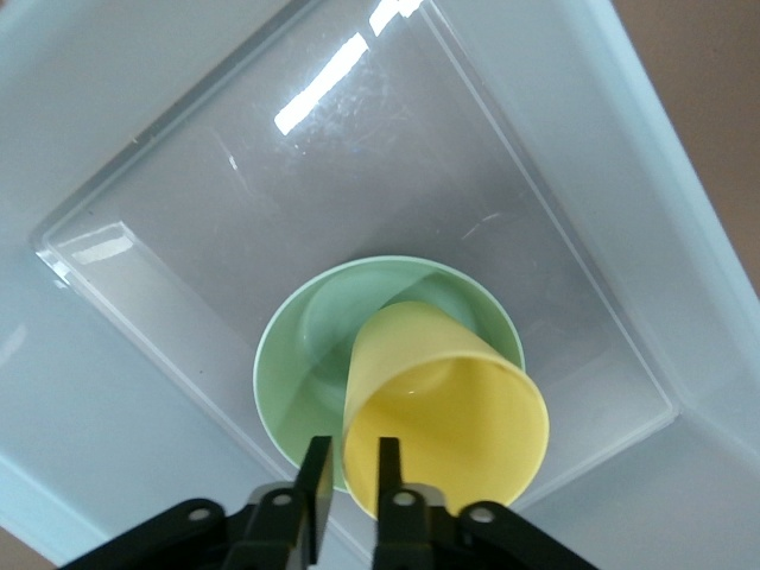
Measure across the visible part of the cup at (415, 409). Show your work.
Real size: about 7.3 cm
Edge pixels: (343, 409), (546, 409)
Size in the image = 546 - 343 = 203 px
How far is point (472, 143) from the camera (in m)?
0.215
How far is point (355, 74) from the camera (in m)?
0.203
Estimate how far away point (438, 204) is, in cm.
22.4
